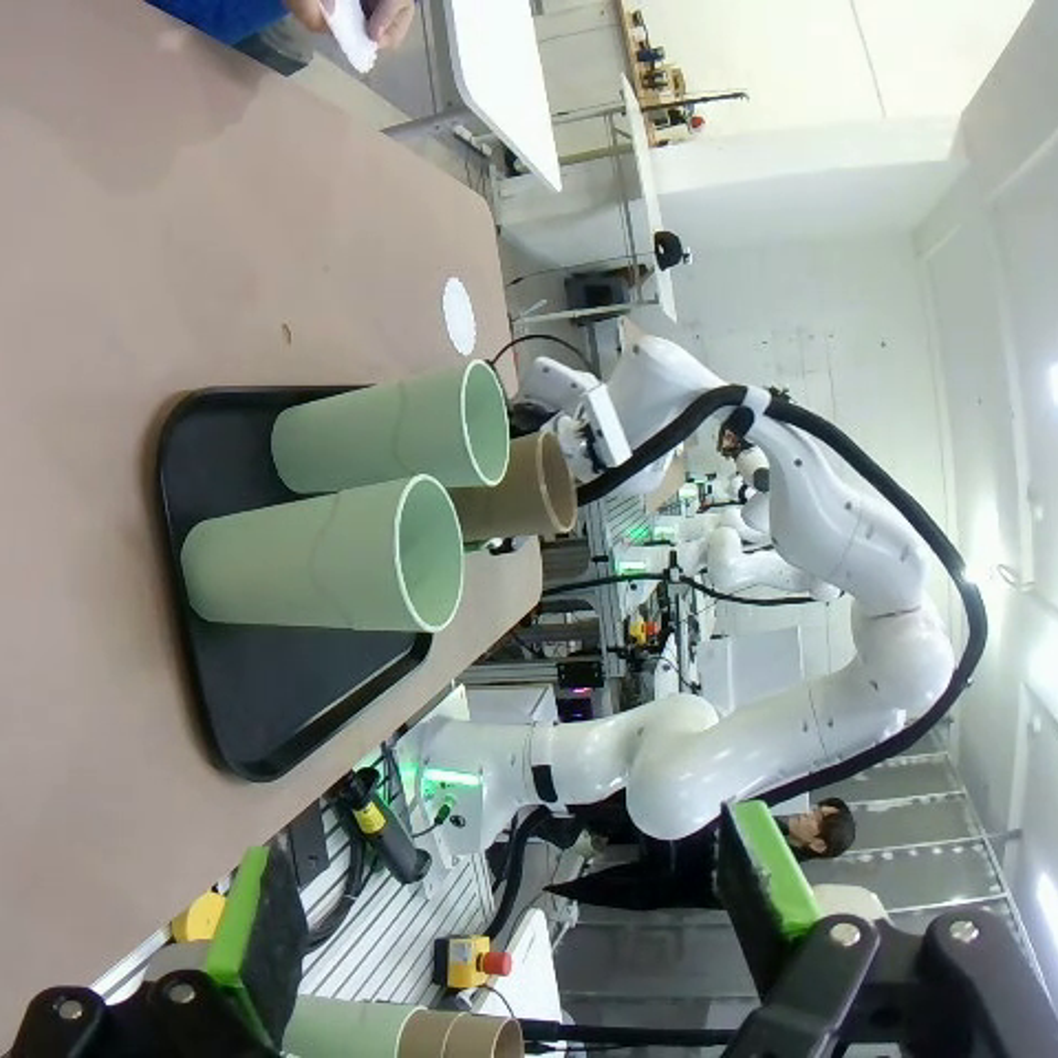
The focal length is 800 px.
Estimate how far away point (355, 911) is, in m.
0.88
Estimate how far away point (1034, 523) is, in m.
3.55
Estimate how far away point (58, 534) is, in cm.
37.4
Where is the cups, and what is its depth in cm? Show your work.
Pixel: (371, 430)
Edges: (271, 432), (509, 422)
Apparent size = √((509 - 271)² + (432 - 422)²) = 238 px
Actual size ≈ 17.3 cm
Distance = focal length · actual size / apparent size = 800 · 17.3 / 238 = 58.2 cm
